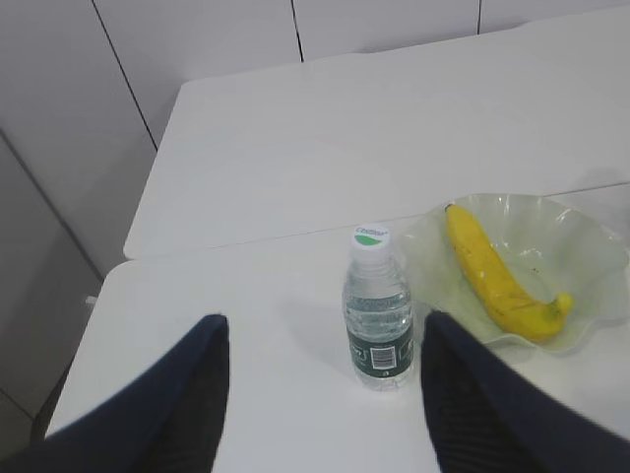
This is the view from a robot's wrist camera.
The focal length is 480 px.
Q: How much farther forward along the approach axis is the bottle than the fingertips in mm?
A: 232
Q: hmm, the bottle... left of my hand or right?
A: right
